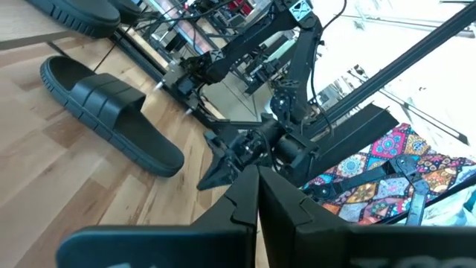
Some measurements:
Left of the end effector or right of it, where's the textured sole @ <79, 112>?
Confirmed: left.
Left of the end effector or right of it, where's the black slide @ <101, 100>?
Confirmed: left.
How far must the end effector move forward until its tips are level with the textured sole @ <79, 112>?
About 25.1 cm.
